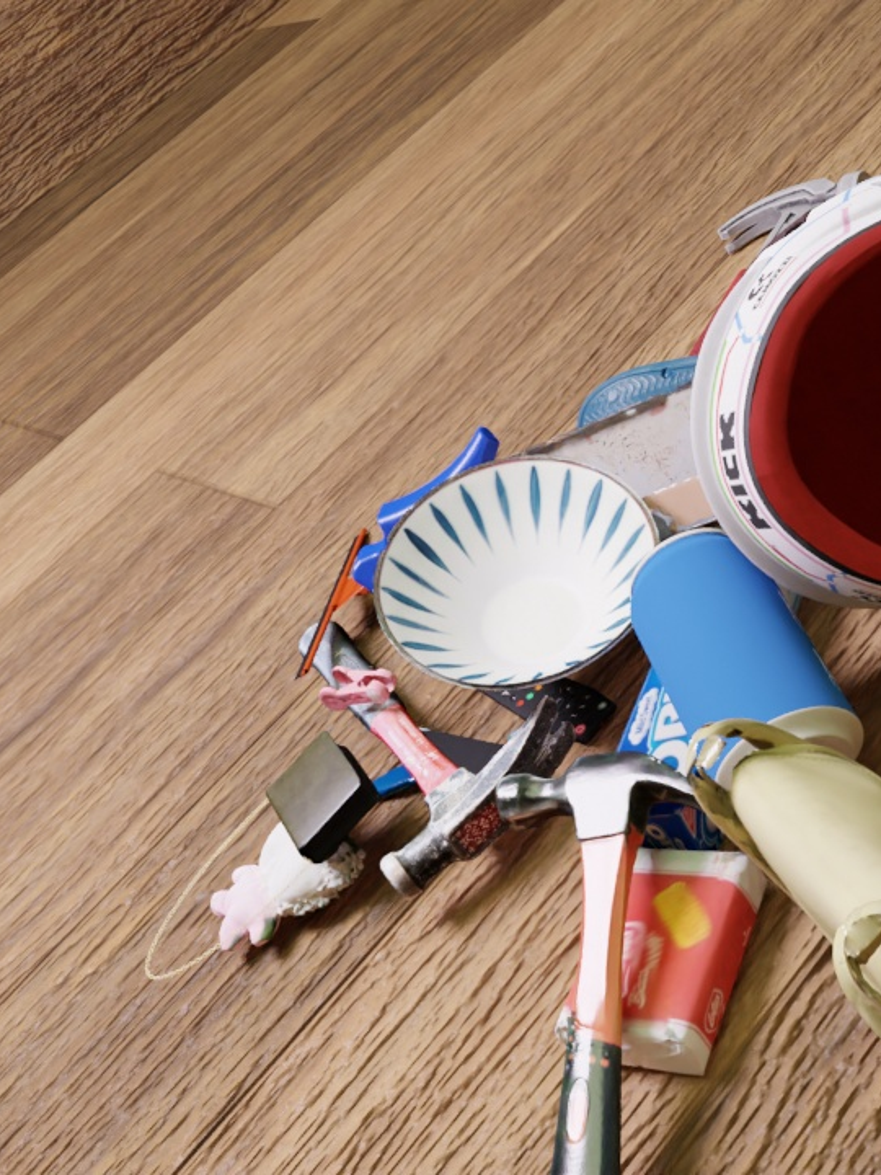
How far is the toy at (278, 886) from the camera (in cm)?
94.1
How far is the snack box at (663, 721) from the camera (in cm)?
87.0
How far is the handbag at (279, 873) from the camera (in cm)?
91.3
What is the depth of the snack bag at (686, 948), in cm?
75.7
